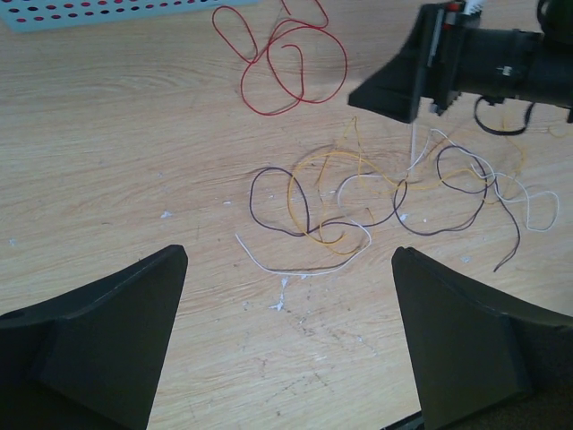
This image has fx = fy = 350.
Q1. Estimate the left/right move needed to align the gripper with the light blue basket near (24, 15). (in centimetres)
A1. left 23.8

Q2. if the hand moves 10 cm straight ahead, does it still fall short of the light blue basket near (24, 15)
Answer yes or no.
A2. yes

